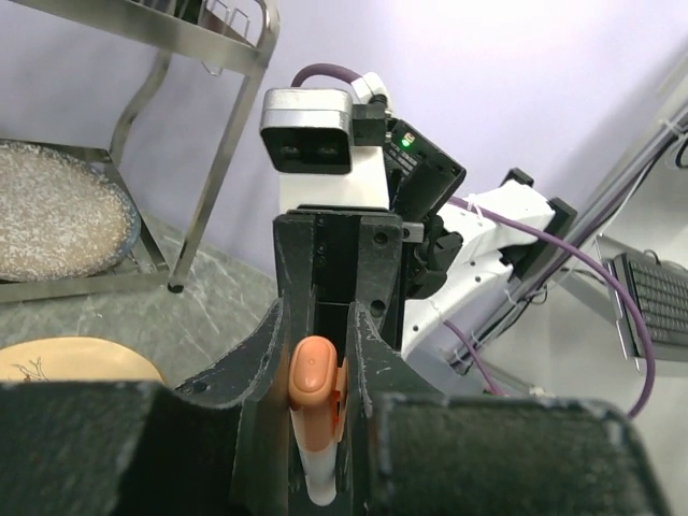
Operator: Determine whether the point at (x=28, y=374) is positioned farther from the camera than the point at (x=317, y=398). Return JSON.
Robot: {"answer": true}
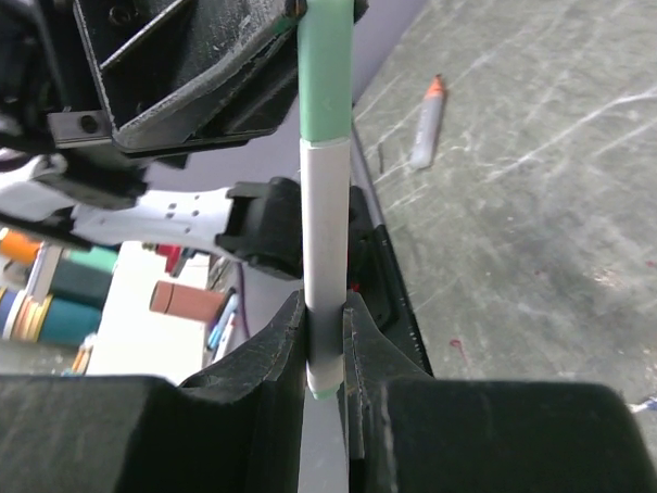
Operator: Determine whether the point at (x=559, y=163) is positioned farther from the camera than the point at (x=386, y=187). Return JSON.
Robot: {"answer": false}
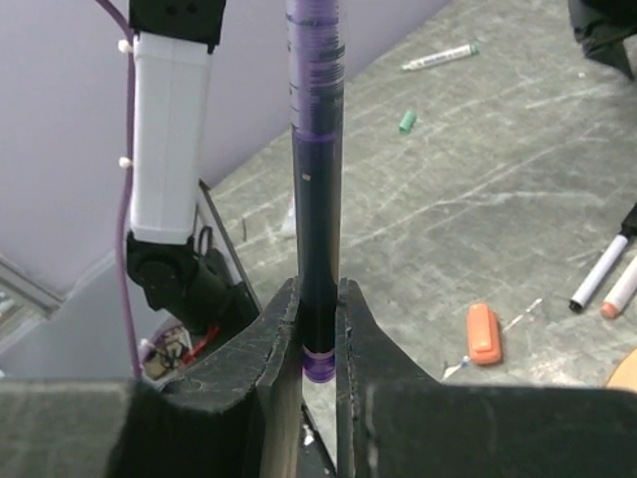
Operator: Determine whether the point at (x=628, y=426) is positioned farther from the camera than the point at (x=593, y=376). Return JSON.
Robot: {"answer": false}
